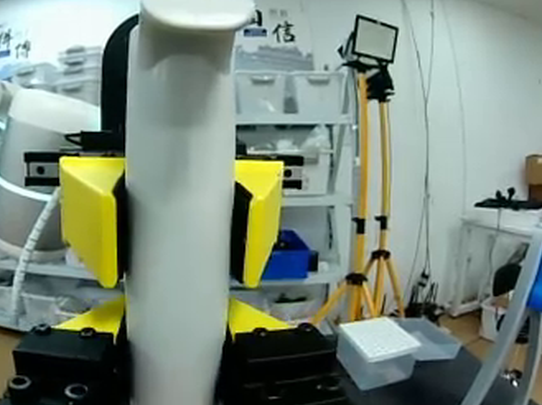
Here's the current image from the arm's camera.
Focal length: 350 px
Does pixel (420, 180) fall at a range of less than 1 m from the camera?
Answer: Nope
Find the distance between pixel (287, 279) and the camera. (Unit: meters)
Answer: 1.77 m
Kindly provide the distance between pixel (369, 298) and pixel (91, 68). (Unit: meters)
Answer: 1.91 m
